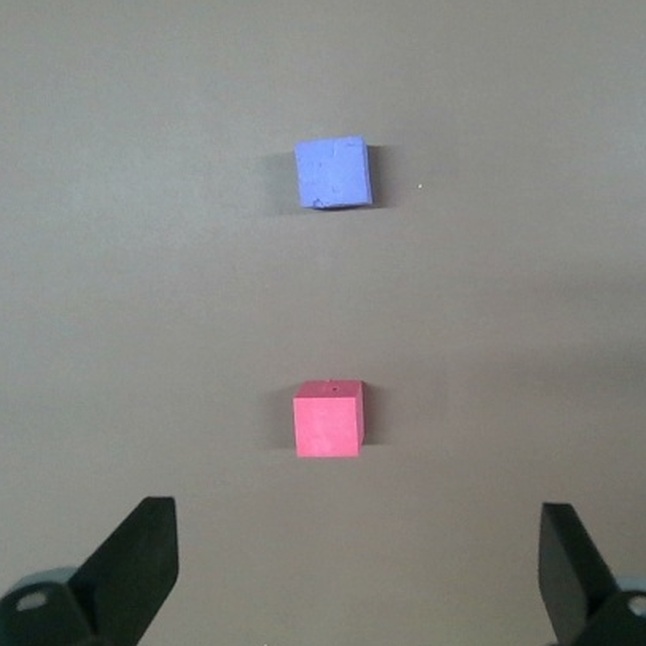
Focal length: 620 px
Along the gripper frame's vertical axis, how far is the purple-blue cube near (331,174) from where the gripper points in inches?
Just 5.7 inches up.

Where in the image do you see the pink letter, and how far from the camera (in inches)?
I'd need a view that shows the pink letter, and this one doesn't.

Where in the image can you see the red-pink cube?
(330,419)

